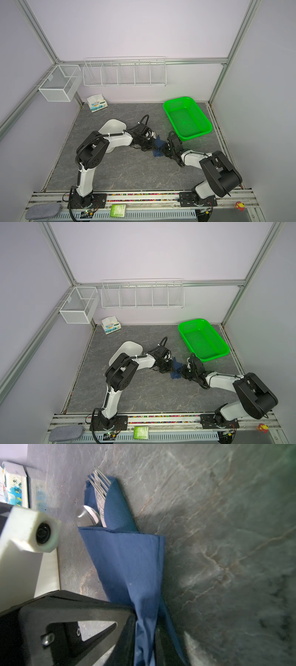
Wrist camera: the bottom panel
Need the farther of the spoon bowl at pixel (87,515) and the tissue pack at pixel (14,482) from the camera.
The tissue pack is more distant.
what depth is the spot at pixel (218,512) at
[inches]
That's 2.7 in.
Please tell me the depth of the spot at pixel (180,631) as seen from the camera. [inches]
It's 3.8 in away.
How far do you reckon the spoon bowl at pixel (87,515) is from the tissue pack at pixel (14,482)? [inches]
Roughly 20.3 in in a straight line.
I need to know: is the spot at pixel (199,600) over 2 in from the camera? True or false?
True
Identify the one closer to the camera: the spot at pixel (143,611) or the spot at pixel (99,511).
The spot at pixel (143,611) is nearer the lens.
